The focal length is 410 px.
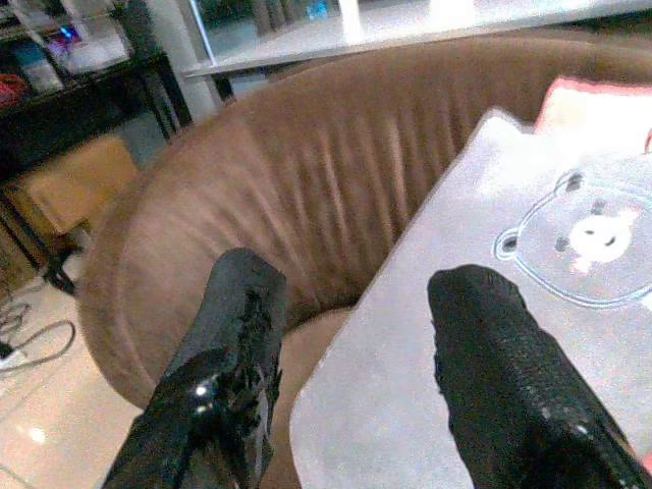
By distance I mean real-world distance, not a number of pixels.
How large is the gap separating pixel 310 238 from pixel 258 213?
8.6 cm

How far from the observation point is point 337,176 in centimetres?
60.4

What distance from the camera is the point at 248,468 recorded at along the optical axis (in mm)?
71

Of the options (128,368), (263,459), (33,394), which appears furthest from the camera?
(33,394)

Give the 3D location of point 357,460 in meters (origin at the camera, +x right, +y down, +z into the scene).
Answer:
(0.022, 0.163, 0.306)

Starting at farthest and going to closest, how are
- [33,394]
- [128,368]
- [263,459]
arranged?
[33,394] > [128,368] > [263,459]

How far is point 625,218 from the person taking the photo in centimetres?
22.6

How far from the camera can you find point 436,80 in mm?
576

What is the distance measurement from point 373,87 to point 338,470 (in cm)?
49.4

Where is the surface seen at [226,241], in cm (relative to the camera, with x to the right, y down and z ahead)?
(-14.2, 0.1, 57.9)

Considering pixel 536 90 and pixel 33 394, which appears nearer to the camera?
pixel 536 90

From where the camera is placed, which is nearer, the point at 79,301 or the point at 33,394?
the point at 79,301

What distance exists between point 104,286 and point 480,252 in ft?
1.440

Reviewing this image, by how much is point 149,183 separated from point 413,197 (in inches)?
14.47

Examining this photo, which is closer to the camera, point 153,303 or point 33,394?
point 153,303

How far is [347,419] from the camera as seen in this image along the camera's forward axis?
323 mm

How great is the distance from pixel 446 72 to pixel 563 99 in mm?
172

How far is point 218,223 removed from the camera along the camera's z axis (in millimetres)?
574

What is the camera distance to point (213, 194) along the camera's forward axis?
0.574m

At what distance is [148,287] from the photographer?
1.678ft

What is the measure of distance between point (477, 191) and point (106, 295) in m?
0.437

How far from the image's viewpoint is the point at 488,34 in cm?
60.1

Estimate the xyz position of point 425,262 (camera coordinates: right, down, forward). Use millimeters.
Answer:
(73, 16, 311)
